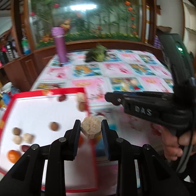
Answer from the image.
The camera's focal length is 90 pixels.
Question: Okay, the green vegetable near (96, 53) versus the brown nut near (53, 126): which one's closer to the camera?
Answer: The brown nut

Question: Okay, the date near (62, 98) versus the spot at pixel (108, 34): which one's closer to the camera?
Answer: The date near (62, 98)

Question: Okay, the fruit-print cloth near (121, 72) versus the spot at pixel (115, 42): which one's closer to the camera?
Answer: The fruit-print cloth near (121, 72)

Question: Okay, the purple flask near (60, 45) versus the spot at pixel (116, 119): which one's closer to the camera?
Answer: The spot at pixel (116, 119)

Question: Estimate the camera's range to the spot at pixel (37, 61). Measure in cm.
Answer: 113.0 cm

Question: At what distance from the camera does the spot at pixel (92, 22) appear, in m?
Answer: 0.997 m

